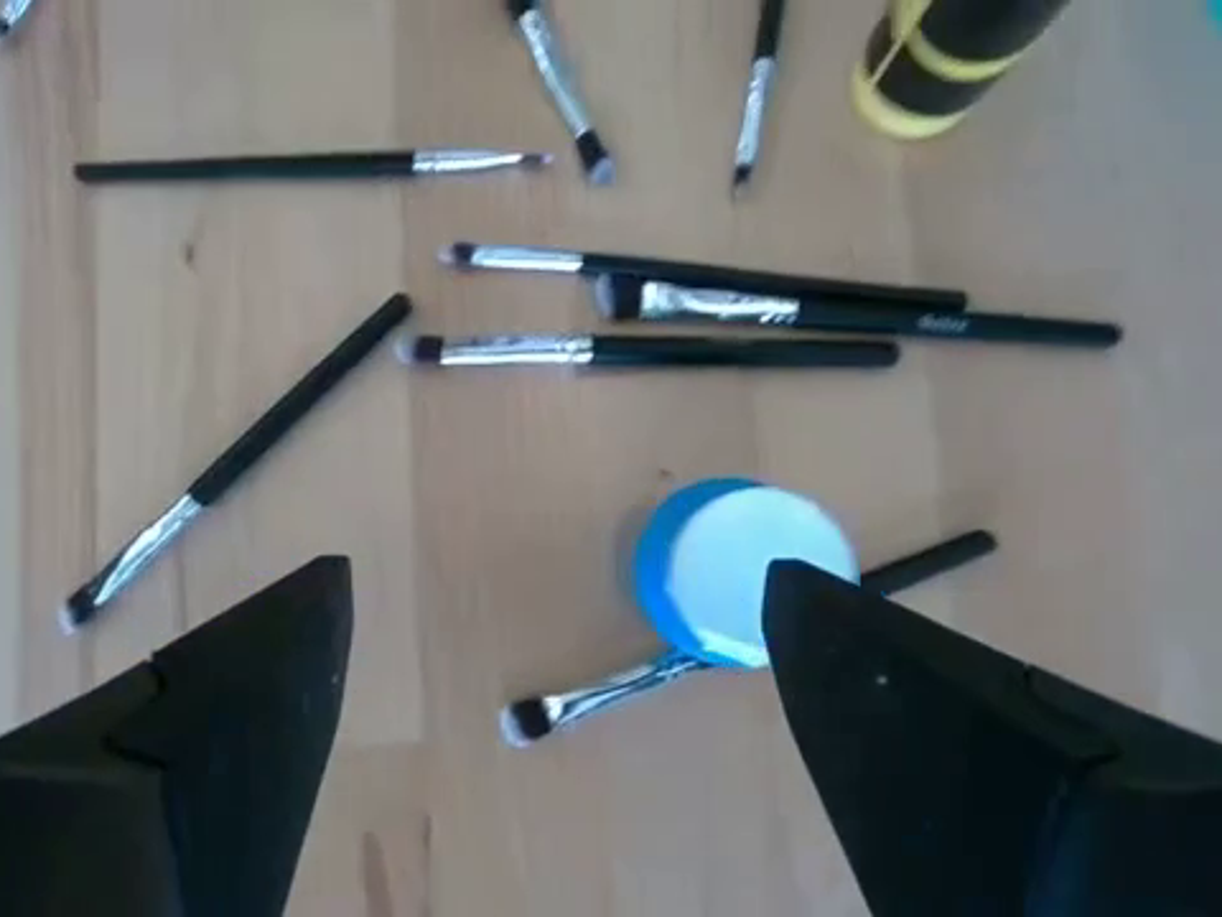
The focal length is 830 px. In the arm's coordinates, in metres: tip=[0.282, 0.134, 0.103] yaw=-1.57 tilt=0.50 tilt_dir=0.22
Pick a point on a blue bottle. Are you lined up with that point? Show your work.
Blue bottle: at (744, 571)
Going straight down, the gripper lands at: (580, 575)
Gap right in the image ≈ 0.026 m
Gap up in the image ≈ 0.003 m
Image right, in the arm's axes = (cos(yaw), sin(yaw)) = (cos(-1.57), sin(-1.57)) = (0.001, -1.000)
Image up, in the arm's axes = (-sin(yaw), cos(yaw)) = (1.000, 0.001)
Move = gap right · image right + gap up · image up = 0.026 · (0.001, -1.000) + 0.003 · (1.000, 0.001) = (0.003, -0.026) m
New position = tip + move = (0.282, 0.134) + (0.003, -0.026) = (0.285, 0.108) m
Distance to move = √(0.003² + (-0.026)²) = 0.026 m
Lined up (within 0.02 m)? 0.026 ≥ 0.02, so no
